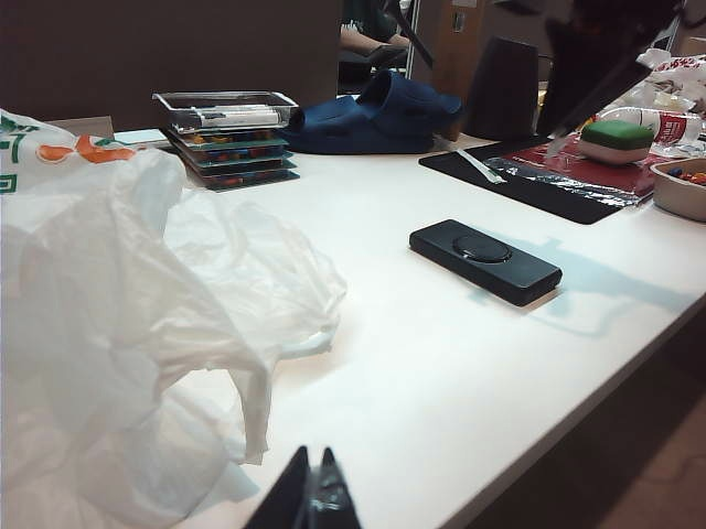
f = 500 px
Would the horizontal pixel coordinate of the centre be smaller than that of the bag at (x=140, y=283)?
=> no
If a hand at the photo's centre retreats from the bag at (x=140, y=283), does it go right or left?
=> right
